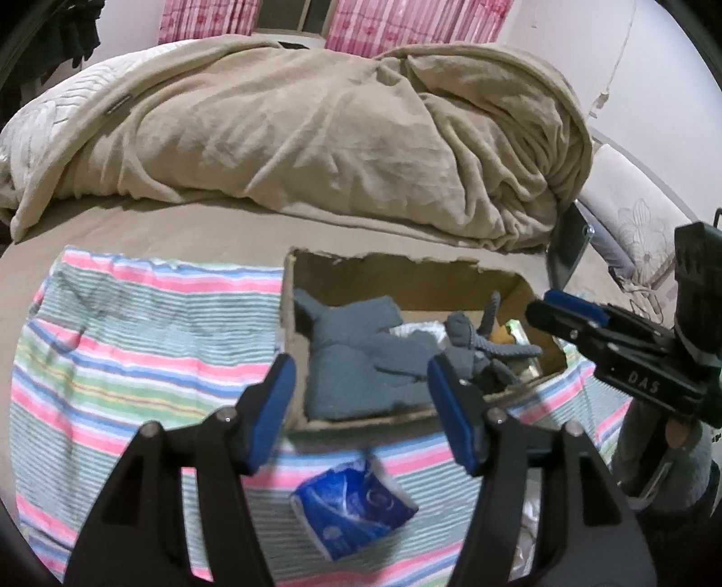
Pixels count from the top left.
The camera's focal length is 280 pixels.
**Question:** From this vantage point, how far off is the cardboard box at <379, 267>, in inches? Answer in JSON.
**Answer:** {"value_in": 8.9}

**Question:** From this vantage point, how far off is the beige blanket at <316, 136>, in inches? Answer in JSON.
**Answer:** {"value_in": 12.3}

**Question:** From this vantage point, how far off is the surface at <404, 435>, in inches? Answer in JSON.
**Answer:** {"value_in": 7.8}

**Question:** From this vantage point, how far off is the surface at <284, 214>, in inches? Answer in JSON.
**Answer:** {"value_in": 14.7}

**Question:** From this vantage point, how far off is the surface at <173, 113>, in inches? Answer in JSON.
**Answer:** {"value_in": 9.7}

